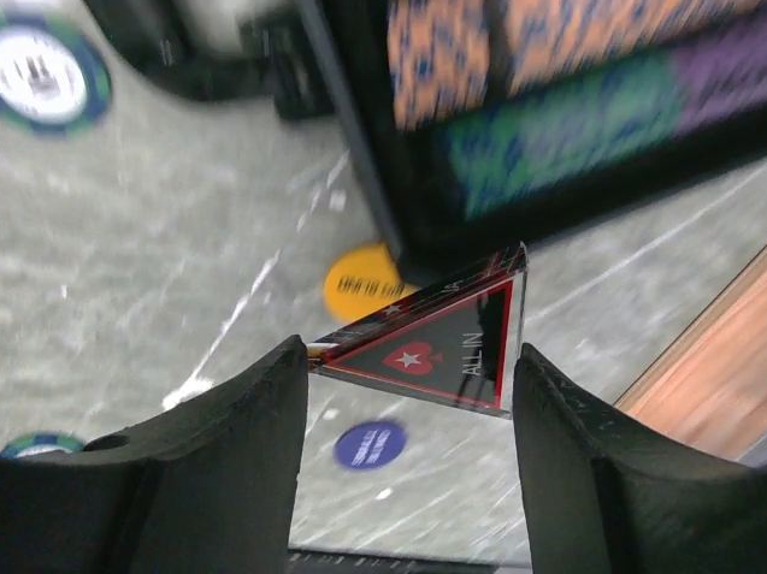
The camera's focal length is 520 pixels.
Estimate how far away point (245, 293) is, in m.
0.247
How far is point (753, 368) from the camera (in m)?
0.432
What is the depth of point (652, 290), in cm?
34.7
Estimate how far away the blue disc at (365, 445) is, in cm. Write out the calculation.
Actual size ≈ 4.8 cm
Edge pixels: (335, 445), (405, 445)
Apparent size = 405 - 335 = 70 px
Depth = focal length * actual size / apparent size = 520 * 4.8 / 70 = 35.7 cm
